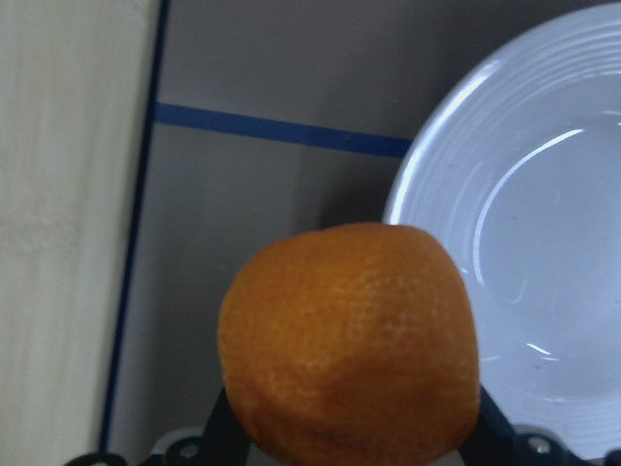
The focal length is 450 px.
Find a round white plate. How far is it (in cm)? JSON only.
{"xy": [509, 175], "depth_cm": 22.3}
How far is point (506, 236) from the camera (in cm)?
23.0
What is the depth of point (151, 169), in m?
0.219
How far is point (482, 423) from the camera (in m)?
0.123
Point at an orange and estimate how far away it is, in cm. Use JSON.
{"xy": [347, 340], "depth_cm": 12.0}
